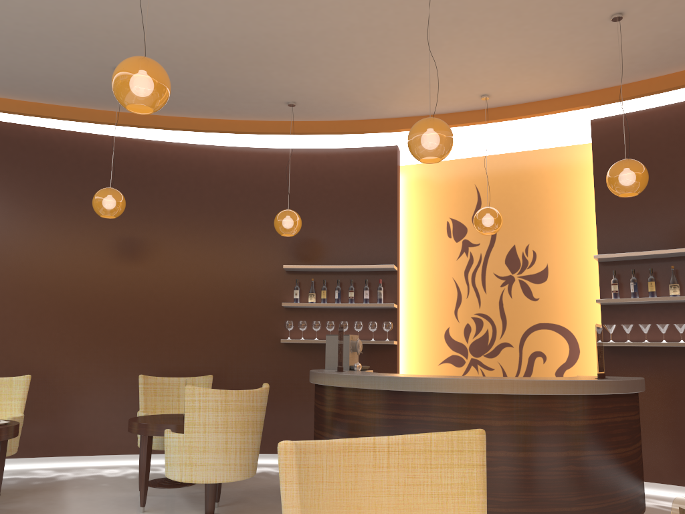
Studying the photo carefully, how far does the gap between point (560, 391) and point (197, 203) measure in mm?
4839

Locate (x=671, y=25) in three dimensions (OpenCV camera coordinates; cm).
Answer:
(274, -193, 494)

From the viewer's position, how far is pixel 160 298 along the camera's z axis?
23.0 ft

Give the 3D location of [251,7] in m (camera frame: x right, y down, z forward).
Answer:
(-0.74, -2.01, 4.80)

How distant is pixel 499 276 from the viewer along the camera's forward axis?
7.31 meters

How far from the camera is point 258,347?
278 inches

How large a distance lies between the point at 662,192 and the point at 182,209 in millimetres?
5305

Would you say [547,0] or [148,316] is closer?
[547,0]

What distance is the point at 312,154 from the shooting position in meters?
7.45

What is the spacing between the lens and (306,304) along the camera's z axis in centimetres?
690

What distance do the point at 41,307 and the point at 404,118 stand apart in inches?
183

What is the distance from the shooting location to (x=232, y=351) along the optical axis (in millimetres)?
7038

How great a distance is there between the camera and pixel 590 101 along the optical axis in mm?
6177

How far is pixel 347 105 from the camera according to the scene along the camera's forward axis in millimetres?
6642

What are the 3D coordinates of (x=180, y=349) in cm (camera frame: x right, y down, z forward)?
(-190, 108, 695)

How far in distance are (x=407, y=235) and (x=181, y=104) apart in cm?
326

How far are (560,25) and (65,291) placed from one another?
5752 mm

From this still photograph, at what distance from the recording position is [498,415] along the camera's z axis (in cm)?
405

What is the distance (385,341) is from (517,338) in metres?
1.66

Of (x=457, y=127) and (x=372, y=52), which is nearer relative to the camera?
(x=372, y=52)

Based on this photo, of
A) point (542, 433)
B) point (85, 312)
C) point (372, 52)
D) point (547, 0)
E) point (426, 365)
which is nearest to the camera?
point (542, 433)

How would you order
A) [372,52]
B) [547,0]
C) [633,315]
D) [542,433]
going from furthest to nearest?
[633,315]
[372,52]
[547,0]
[542,433]

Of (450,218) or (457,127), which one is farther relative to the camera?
(450,218)
